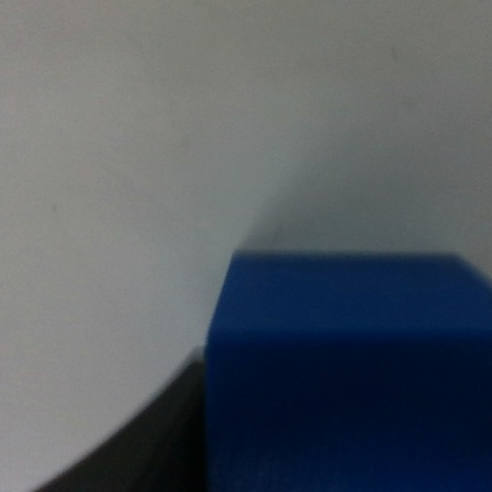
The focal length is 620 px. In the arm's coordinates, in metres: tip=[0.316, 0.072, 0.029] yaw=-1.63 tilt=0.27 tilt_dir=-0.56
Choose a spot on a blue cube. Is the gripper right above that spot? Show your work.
Blue cube: at (379, 360)
Going straight down, the gripper lands at: (355, 415)
Error right in the picture ≈ 0.000 m
Error up in the picture ≈ 0.017 m
Picture right, in the arm's axes = (cos(yaw), sin(yaw)) = (cos(-1.63), sin(-1.63)) = (-0.059, -0.998)
Picture up, in the arm's axes = (-sin(yaw), cos(yaw)) = (0.998, -0.059)
Move = error right × picture right + error up × picture up = 0.000 × (-0.059, -0.998) + 0.017 × (0.998, -0.059) = (0.017, -0.001) m
Target = tip + move = (0.316, 0.072) + (0.017, -0.001) = (0.333, 0.071) m
Length of the move = √(0.017² + (-0.001)²) = 0.017 m
Lined up (within 0.02 m)? 0.017 < 0.02, so yes
